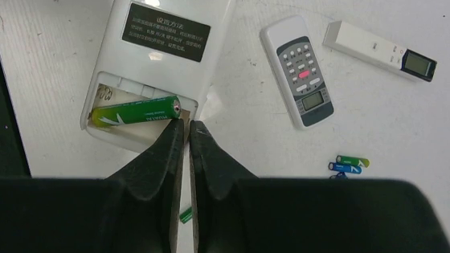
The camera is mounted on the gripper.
Suppose a caption reads 'the green battery seen at column 159, row 108 appears on the right side of the remote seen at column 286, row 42'. Is the caption in error?
a: no
b: yes
b
If this photo were mirrored left-to-right, would the green battery seen at column 159, row 108 then appear to the right of the remote?
a: no
b: yes
b
Suppose the wrist-camera picture is spun 180 degrees. Of the green battery seen at column 159, row 108 or the remote, which ends up closer to the image's bottom?
a: the green battery
b: the remote
b
If the camera's far clipping plane were pulled steadily inward, which of the remote or the green battery seen at column 159, row 108 would get clipped first?
a: the remote
b: the green battery
a
Would a computed width ratio of the remote over the green battery seen at column 159, row 108 above one be a mistake?
a: yes
b: no
b
